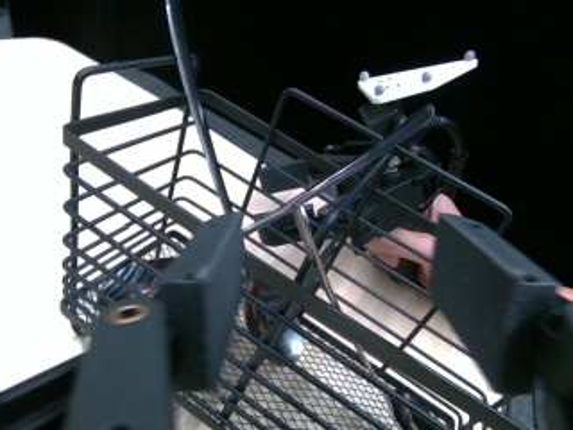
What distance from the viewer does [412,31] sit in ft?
2.862

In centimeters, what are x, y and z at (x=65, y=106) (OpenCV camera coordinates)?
(-21.2, -10.4, 38.2)

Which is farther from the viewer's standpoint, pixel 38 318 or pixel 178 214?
pixel 38 318

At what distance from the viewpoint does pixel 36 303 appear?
0.222 meters

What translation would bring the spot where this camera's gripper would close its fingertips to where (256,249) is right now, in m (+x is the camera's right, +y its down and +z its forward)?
(-0.038, 0.020, 0.198)

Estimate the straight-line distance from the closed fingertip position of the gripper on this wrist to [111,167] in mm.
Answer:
77

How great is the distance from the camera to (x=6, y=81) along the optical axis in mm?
386

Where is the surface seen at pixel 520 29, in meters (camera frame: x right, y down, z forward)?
(0.404, -0.320, 0.648)

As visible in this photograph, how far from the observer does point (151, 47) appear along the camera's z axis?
145.8cm

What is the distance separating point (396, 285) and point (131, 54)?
1529 millimetres

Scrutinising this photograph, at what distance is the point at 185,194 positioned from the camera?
0.338 meters

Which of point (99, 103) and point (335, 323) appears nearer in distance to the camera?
point (335, 323)

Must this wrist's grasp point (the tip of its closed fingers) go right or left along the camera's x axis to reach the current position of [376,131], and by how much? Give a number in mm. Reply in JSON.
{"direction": "right", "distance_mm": 50}

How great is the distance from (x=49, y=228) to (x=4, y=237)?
24mm

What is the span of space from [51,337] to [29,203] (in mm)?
112

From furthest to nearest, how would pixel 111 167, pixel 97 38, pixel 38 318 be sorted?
pixel 97 38 → pixel 38 318 → pixel 111 167

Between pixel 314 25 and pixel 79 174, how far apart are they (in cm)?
91.6

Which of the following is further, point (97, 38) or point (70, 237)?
point (97, 38)

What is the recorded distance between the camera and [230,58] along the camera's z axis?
1265 millimetres

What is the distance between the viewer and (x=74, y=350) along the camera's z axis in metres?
0.209

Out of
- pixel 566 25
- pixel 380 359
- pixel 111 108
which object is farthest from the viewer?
pixel 566 25

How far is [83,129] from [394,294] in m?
0.259

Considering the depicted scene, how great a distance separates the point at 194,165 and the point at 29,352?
0.689 ft

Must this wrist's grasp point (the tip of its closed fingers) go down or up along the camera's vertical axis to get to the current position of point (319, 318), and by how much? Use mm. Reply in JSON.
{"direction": "down", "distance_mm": 22}

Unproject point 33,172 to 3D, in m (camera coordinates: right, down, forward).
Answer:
(-0.191, -0.032, 0.301)

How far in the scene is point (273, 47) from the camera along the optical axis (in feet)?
3.813

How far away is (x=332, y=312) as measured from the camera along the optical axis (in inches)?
4.34
